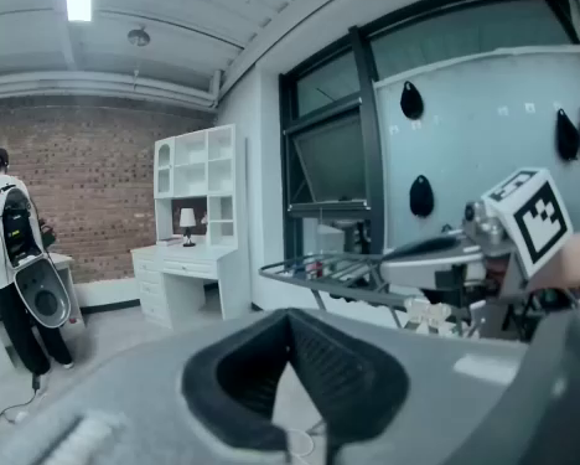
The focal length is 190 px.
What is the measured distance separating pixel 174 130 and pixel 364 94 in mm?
2245

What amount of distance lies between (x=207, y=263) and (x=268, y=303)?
75.8cm

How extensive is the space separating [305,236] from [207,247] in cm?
103.1

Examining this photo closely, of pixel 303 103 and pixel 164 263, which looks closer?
pixel 164 263

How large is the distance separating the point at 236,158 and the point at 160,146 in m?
0.94

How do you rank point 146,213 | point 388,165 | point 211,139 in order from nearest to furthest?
1. point 388,165
2. point 211,139
3. point 146,213

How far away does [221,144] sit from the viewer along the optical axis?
173.7 centimetres

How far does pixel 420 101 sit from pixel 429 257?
133.2cm

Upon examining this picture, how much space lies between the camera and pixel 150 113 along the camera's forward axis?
1.71m

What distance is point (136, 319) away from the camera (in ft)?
5.14

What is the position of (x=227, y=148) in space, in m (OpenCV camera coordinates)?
(-0.651, -0.875, 1.771)

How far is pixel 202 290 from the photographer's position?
2.05 meters

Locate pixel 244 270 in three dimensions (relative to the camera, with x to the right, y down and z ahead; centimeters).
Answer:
(-44.8, 39.0, 184.1)

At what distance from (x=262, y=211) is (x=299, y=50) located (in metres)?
1.60

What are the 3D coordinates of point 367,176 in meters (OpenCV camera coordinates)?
(0.528, -0.370, 1.191)

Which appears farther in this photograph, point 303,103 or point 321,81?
point 303,103

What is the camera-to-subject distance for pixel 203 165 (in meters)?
1.74

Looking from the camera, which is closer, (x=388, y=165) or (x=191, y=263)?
(x=388, y=165)

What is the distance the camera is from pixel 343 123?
4.514ft

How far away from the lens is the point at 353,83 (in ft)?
4.21

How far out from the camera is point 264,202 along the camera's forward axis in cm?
171.5

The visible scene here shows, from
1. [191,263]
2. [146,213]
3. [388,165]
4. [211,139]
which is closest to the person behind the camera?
[388,165]

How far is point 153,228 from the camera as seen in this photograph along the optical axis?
6.414ft
